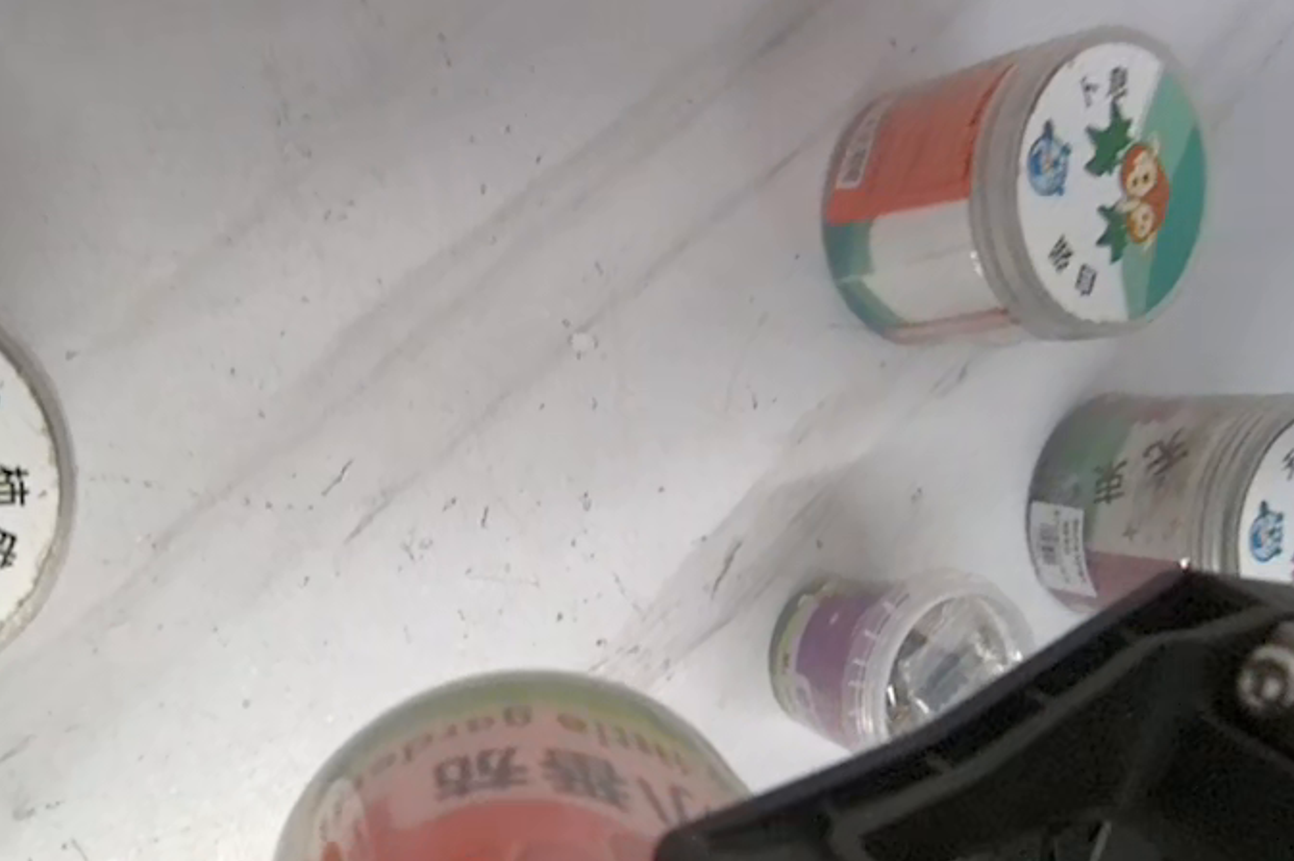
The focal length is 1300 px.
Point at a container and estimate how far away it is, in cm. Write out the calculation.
Location: (1012, 183)
Opposite edges: (975, 68), (1059, 336)
Span in the image = √((1059 - 975)² + (336 - 68)²) = 281 px
Physical span ≈ 7.9 cm
Distance from the camera = focal length · physical span / span in the image = 1300 · 7.9 / 281 = 36.5 cm
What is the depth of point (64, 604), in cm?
36.3
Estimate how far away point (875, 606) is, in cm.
41.4
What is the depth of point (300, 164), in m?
0.37
